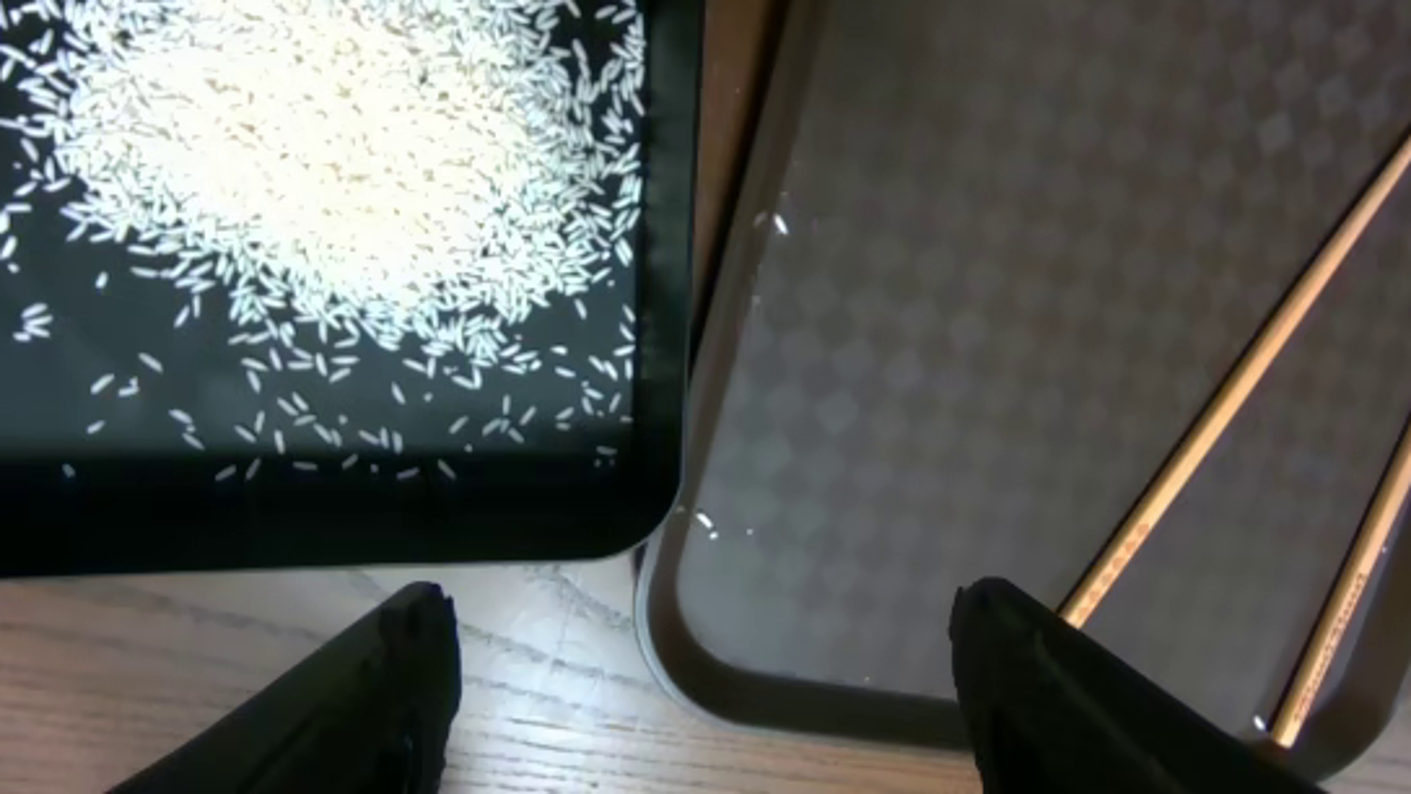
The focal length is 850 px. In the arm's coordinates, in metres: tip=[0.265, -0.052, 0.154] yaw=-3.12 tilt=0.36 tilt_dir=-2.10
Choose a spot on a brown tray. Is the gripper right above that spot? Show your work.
Brown tray: at (979, 198)
Spot straight below the gripper: (590, 361)
Offset right in the picture ≈ 0.122 m
Offset up in the picture ≈ 0.048 m
Picture right, in the arm's axes = (cos(yaw), sin(yaw)) = (cos(-3.12), sin(-3.12)) = (-1.000, -0.022)
Picture up, in the arm's axes = (-sin(yaw), cos(yaw)) = (0.022, -1.000)
Move = offset right × picture right + offset up × picture up = 0.122 × (-1.000, -0.022) + 0.048 × (0.022, -1.000) = (-0.121, -0.051) m
Target = tip + move = (0.265, -0.052) + (-0.121, -0.051) = (0.144, -0.103) m
Distance to move = √((-0.121)² + (-0.051)²) = 0.131 m
Lined up (within 0.02 m)? 0.131 ≥ 0.02, so no
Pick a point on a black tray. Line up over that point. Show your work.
Black tray: at (252, 520)
Spot straight below the gripper: (590, 361)
Offset right in the picture ≈ -0.093 m
Offset up in the picture ≈ -0.040 m
Picture right, in the arm's axes = (cos(yaw), sin(yaw)) = (cos(-3.12), sin(-3.12)) = (-1.000, -0.022)
Picture up, in the arm's axes = (-sin(yaw), cos(yaw)) = (0.022, -1.000)
Move = offset right × picture right + offset up × picture up = -0.093 × (-1.000, -0.022) + (-0.040) × (0.022, -1.000) = (0.092, 0.042) m
Target = tip + move = (0.265, -0.052) + (0.092, 0.042) = (0.357, -0.010) m
Distance to move = √(0.092² + 0.042²) = 0.101 m
Lined up already (within 0.02 m)? 0.101 ≥ 0.02, so no
